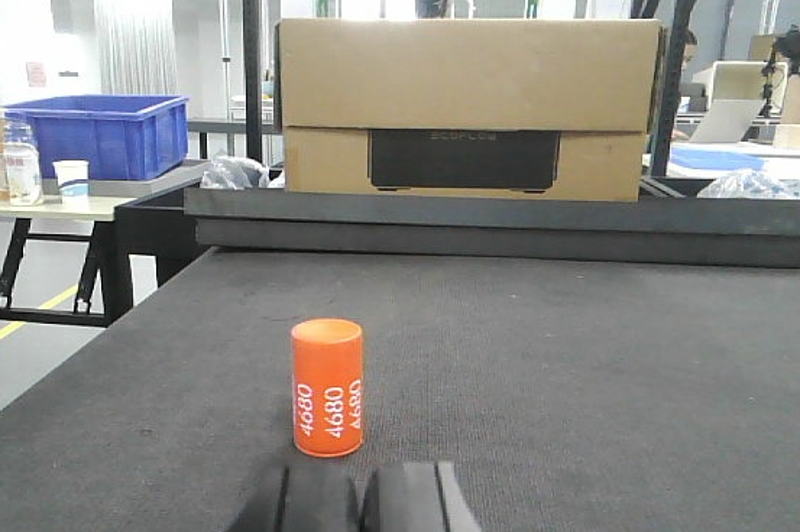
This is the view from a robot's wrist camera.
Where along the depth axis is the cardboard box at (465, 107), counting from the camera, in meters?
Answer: 0.907 m
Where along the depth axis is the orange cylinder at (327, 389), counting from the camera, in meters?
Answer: 0.440 m
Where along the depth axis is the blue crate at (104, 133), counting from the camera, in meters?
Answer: 1.578 m
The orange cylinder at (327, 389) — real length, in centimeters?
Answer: 8.9 cm
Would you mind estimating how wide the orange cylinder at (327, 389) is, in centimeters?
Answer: 4.3 cm
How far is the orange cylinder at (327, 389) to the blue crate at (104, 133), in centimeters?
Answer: 132.7 cm
